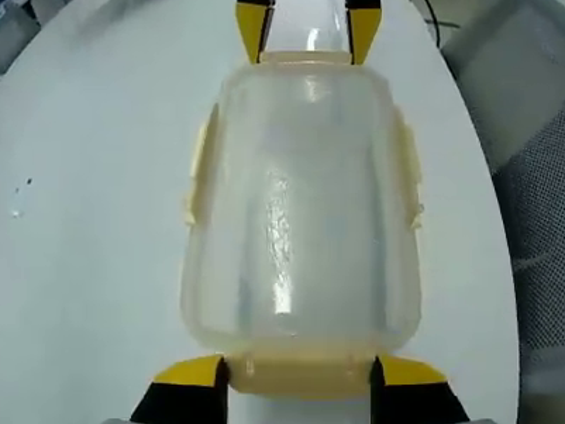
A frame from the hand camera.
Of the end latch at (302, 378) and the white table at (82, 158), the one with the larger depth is the white table.
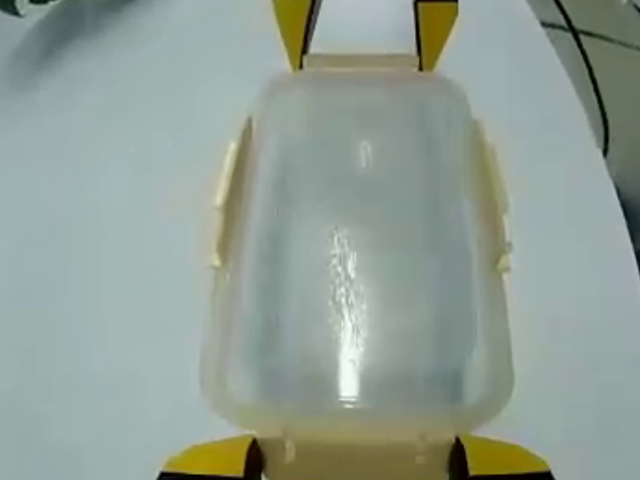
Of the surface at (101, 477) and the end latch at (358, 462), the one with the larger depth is the surface at (101, 477).
